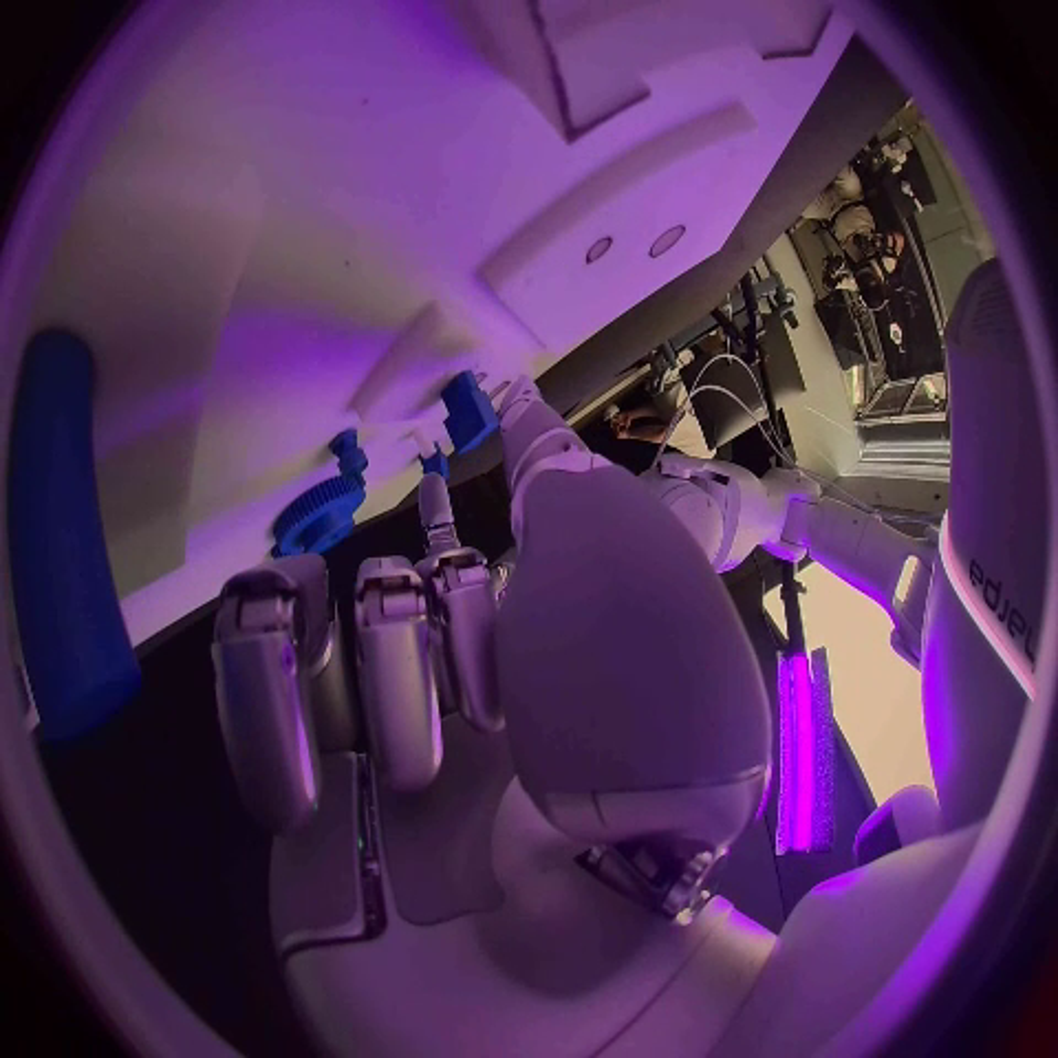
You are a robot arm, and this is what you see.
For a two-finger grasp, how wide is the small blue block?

2.4 cm.

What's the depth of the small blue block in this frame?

13.3 cm.

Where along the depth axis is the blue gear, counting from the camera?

14.3 cm.

